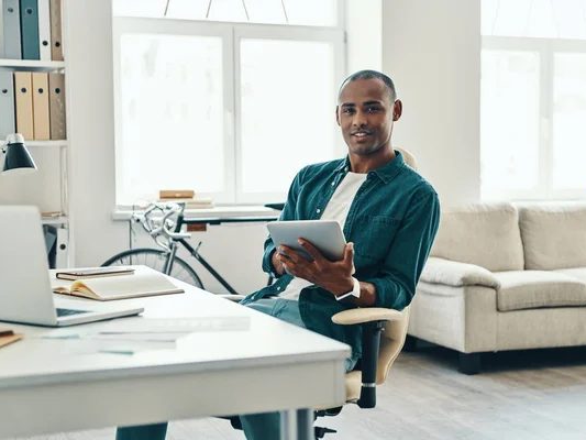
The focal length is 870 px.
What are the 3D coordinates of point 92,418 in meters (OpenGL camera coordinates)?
(-0.29, -0.29, -1.26)

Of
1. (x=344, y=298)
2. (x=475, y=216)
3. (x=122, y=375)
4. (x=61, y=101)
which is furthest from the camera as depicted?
(x=475, y=216)

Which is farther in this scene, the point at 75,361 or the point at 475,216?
the point at 475,216

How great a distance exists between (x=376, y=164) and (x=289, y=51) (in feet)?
10.0

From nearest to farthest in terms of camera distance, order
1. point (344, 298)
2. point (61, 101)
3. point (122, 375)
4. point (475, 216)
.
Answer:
point (122, 375) → point (344, 298) → point (61, 101) → point (475, 216)

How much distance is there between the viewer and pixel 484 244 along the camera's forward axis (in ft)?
16.1

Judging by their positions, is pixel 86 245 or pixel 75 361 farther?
pixel 86 245

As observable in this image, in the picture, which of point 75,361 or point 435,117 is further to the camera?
point 435,117

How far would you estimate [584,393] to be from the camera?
12.8 ft

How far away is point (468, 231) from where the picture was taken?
16.0 ft

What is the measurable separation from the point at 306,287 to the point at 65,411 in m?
1.13

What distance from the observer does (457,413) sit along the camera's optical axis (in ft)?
11.8

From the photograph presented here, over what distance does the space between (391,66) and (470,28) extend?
1.88ft

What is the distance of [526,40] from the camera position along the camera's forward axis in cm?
575

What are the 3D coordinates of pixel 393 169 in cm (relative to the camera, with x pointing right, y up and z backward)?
(28, 14, -246)

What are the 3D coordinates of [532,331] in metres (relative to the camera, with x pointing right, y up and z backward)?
(1.22, -0.57, -4.41)

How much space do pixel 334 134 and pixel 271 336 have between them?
4.13 meters

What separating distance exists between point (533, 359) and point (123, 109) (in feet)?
8.95

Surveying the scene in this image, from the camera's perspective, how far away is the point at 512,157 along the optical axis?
5.80 meters

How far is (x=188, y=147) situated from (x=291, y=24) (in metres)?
1.02

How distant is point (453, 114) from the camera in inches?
205

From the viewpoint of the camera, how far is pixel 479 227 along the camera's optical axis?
4917 mm

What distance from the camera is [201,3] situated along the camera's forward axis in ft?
17.2
